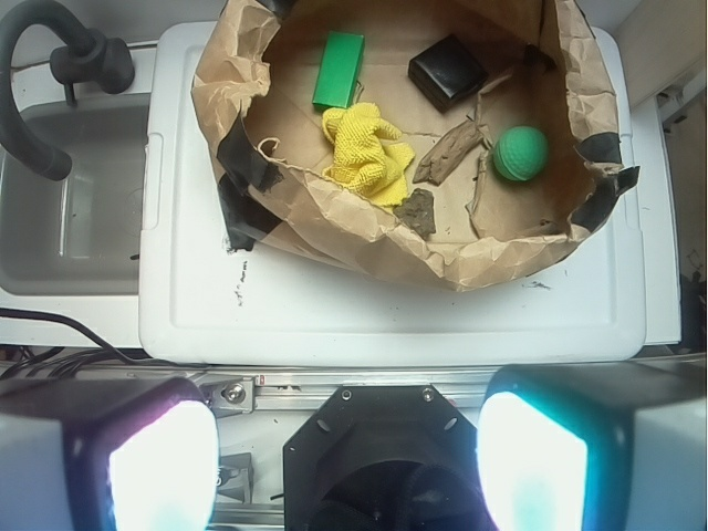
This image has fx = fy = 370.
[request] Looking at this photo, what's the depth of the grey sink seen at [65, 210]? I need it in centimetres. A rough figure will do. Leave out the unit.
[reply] 33
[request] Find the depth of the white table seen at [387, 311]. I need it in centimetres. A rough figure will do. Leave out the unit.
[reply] 29
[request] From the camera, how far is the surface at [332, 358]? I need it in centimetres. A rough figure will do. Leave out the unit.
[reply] 29
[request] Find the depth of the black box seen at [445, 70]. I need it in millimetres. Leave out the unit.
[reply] 278
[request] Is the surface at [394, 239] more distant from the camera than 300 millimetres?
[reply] no
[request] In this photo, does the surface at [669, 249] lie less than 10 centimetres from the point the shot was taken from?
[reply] no
